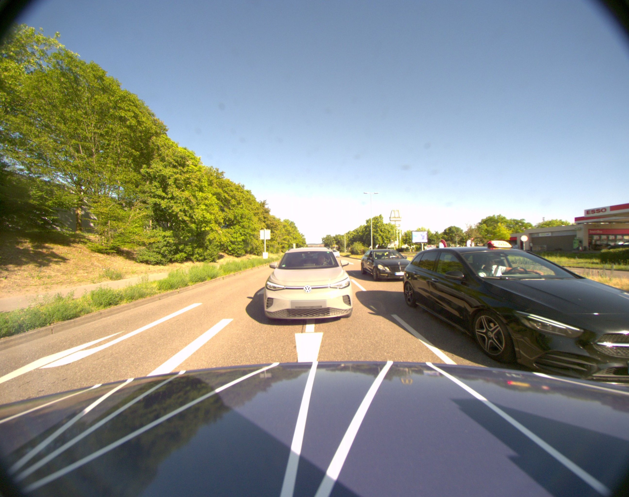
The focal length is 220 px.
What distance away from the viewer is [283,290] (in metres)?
4.29

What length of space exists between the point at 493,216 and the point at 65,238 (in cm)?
8293

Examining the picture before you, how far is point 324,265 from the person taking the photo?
5399 millimetres

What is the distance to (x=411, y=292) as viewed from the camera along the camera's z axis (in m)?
5.48

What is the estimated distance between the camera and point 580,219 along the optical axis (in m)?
34.6

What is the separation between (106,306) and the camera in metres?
5.81

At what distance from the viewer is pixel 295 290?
426cm

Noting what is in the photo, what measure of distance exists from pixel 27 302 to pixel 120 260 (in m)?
7.43

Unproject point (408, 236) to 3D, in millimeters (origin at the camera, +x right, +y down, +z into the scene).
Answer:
(32298, -4906, 77172)

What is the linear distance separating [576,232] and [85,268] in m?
58.1

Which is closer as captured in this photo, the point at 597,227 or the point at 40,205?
the point at 40,205

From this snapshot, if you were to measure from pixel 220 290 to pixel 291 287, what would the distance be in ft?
21.8

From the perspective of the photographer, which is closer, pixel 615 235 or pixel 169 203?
pixel 169 203

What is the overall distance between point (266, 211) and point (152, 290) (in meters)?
39.7

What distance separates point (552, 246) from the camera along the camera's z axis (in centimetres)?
3926

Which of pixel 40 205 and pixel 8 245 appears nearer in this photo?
pixel 8 245

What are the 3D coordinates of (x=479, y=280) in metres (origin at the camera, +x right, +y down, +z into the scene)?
(3.28, 0.59, 4.42)

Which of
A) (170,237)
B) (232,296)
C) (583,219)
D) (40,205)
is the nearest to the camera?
(232,296)

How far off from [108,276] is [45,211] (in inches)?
151

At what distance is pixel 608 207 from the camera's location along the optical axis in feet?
86.3

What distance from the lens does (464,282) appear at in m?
5.35

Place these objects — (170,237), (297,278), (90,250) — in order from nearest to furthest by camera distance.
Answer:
(297,278), (90,250), (170,237)

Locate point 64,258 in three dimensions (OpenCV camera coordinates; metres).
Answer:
(-12.43, 0.35, 10.94)
